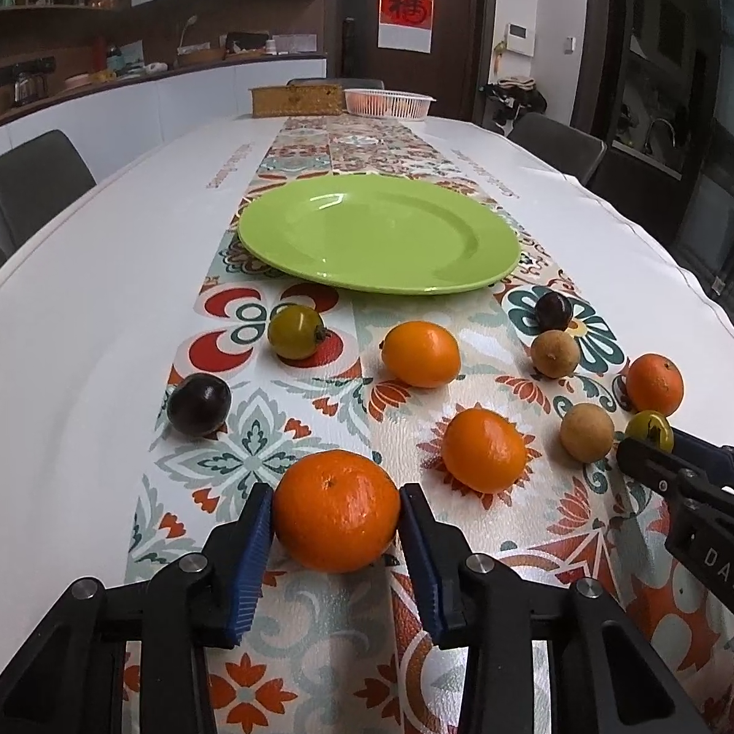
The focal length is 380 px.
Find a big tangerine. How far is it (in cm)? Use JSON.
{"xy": [337, 511], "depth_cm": 10.2}
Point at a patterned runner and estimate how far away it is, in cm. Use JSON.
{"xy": [340, 643], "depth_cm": 10.8}
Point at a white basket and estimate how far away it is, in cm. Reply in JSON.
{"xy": [390, 101], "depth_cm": 80.9}
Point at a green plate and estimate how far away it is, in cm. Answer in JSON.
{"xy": [488, 269], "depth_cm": 23.0}
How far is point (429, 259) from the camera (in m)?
0.257
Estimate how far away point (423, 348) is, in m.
0.167
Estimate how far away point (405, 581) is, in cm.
12.3
